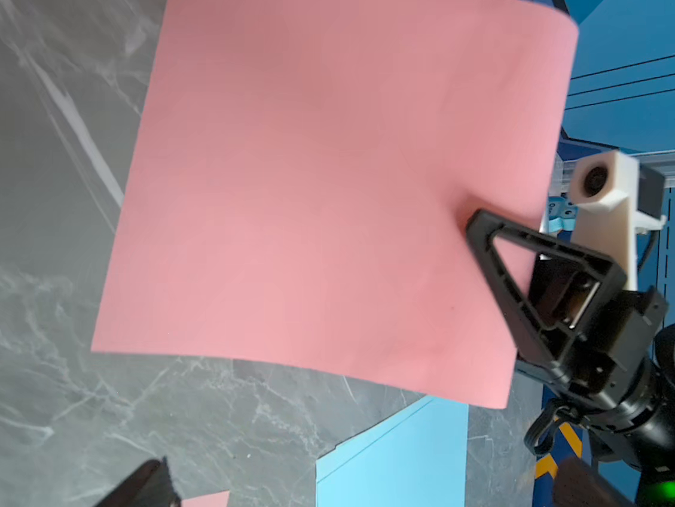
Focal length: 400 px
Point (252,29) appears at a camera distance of 8.5 in.
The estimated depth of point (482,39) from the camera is 8.5 in.
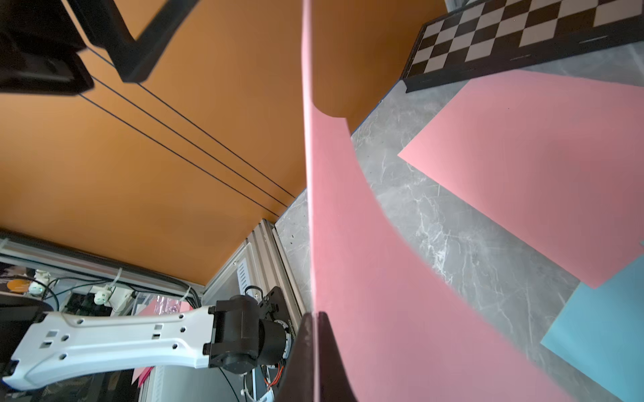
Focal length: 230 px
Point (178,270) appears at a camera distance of 25.1 in.
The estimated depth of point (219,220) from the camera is 23.8 in.
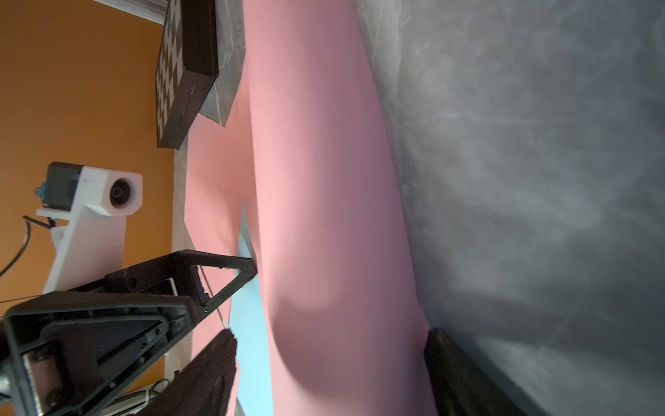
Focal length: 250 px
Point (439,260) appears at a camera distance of 3.9 in.
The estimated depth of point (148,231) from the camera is 26.0 in.
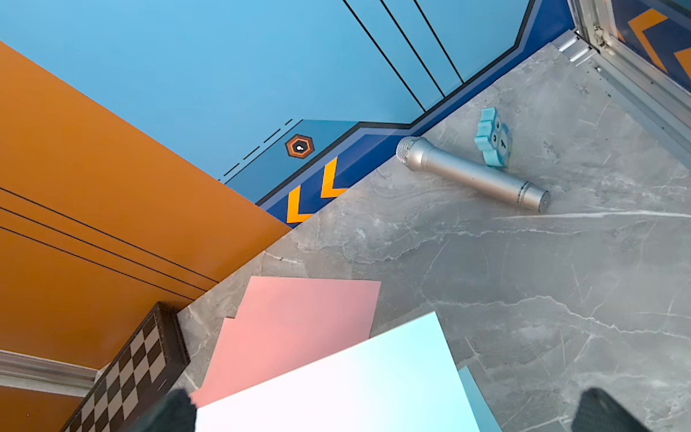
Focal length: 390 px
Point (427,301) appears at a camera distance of 19.3 in.
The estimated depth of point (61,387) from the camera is 36.9 in.
